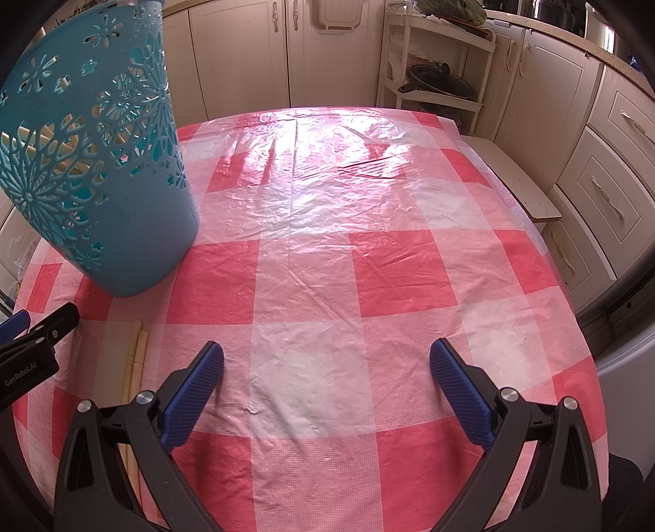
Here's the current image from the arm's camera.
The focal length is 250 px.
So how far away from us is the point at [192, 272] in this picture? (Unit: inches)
That's 5.4 inches.
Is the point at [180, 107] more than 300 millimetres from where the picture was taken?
yes
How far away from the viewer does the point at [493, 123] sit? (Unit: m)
Somewhere near 0.649 metres.
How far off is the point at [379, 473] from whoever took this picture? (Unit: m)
It's roughly 0.080 metres from the lens.
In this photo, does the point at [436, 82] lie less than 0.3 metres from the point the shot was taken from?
no
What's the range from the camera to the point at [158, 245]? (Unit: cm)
12.0 centimetres, roughly.
